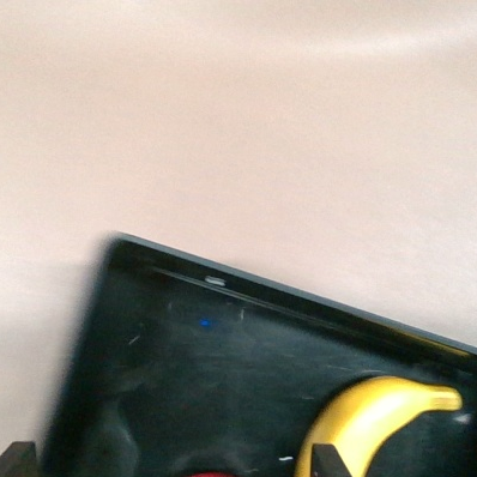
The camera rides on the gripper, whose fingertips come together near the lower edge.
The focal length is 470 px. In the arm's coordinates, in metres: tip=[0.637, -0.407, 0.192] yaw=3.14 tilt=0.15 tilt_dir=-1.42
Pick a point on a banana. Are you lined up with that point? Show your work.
Banana: at (375, 406)
Spot straight below the gripper: (196, 387)
Error right in the picture ≈ 0.124 m
Error up in the picture ≈ -0.010 m
Picture right, in the arm's axes = (cos(yaw), sin(yaw)) = (cos(3.14), sin(3.14)) = (-1.000, 0.002)
Picture up, in the arm's axes = (-sin(yaw), cos(yaw)) = (-0.002, -1.000)
Move = error right × picture right + error up × picture up = 0.124 × (-1.000, 0.002) + (-0.010) × (-0.002, -1.000) = (-0.124, 0.010) m
Goal = tip + move = (0.637, -0.407) + (-0.124, 0.010) = (0.513, -0.397) m
Distance to move = √((-0.124)² + 0.010²) = 0.124 m
Lined up (within 0.02 m)? 0.124 ≥ 0.02, so no
